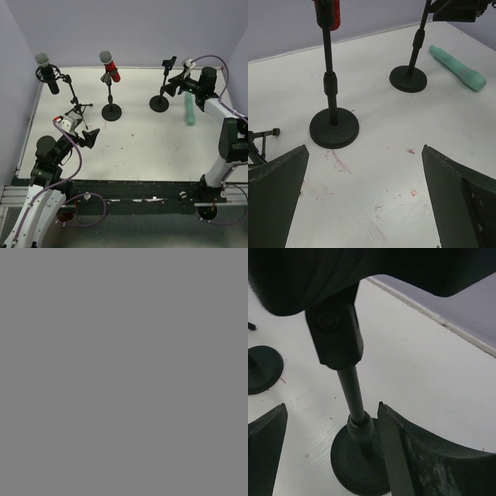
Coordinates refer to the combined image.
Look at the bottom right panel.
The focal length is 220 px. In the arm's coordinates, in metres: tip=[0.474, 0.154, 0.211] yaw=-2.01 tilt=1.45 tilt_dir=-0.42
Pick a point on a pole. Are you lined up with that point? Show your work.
Pole: at (353, 392)
Going straight down, the gripper lands at: (332, 409)
Gap right in the picture ≈ 0.015 m
Gap up in the picture ≈ 0.005 m
Picture right, in the arm's axes = (cos(yaw), sin(yaw)) = (cos(-2.01), sin(-2.01)) = (-0.425, -0.905)
Picture up, in the arm's axes = (-sin(yaw), cos(yaw)) = (0.905, -0.425)
Move = gap right · picture right + gap up · picture up = 0.015 · (-0.425, -0.905) + 0.005 · (0.905, -0.425) = (-0.002, -0.016) m
Goal = tip + move = (0.474, 0.154) + (-0.002, -0.016) = (0.472, 0.138) m
Distance to move = √((-0.002)² + (-0.016)²) = 0.016 m
Lined up (within 0.02 m)? 0.016 < 0.02, so yes
